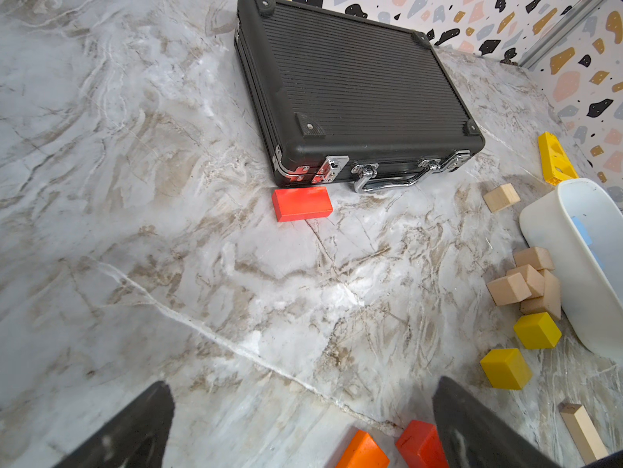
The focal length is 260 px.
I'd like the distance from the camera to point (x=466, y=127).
35.7 cm
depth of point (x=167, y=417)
8.7 cm
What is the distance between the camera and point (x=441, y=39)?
61.3 cm
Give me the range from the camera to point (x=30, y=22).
25.6 cm
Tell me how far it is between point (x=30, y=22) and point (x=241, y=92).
20.5 cm
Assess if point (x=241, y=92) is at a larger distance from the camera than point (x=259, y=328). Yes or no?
yes
